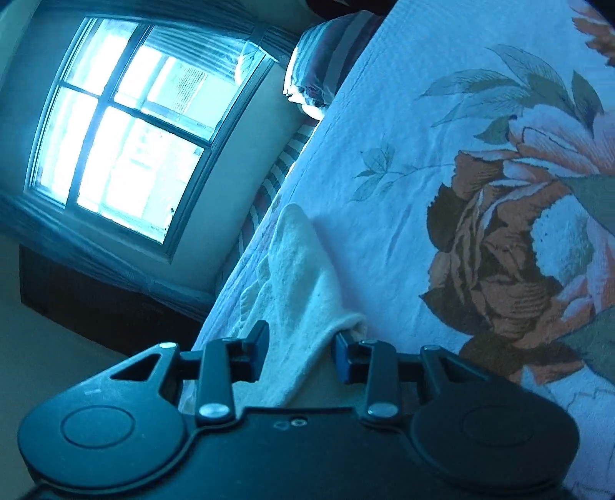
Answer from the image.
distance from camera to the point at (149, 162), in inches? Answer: Close to 68.4 in.
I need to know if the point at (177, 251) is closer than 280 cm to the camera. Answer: yep
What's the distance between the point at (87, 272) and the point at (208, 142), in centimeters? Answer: Estimated: 131.8 cm.
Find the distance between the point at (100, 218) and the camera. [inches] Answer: The depth is 69.9 in.
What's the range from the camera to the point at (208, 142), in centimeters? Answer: I'd estimate 172.5 cm.
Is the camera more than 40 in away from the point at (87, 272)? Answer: yep
